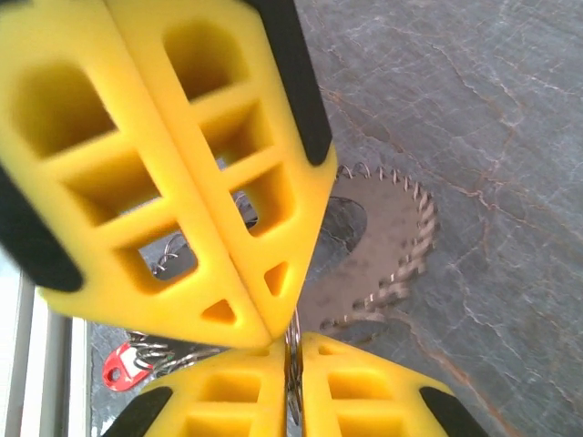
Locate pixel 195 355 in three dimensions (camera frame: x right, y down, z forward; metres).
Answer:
(-0.032, 0.045, 0.114)

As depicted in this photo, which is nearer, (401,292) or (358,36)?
(401,292)

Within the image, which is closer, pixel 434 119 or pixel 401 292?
pixel 401 292

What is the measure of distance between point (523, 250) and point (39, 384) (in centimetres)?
27.3

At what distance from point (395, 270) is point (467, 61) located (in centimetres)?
23.9

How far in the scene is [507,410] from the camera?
16.3 cm

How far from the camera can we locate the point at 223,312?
0.209 ft

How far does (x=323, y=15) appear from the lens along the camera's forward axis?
326 millimetres

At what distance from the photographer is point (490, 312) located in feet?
0.61

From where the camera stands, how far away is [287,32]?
0.06 metres

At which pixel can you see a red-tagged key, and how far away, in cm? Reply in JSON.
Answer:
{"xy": [118, 366], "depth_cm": 18.5}

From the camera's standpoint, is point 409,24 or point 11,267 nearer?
point 11,267

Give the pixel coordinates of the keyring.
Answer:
(293, 364)

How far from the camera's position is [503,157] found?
23.3 centimetres

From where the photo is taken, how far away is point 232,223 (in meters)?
0.06

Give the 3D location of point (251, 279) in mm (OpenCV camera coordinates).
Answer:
(-8, 11, 63)

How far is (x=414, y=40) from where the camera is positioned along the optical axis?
11.74 inches

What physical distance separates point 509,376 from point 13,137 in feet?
0.68

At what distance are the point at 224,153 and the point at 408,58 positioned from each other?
0.27 meters
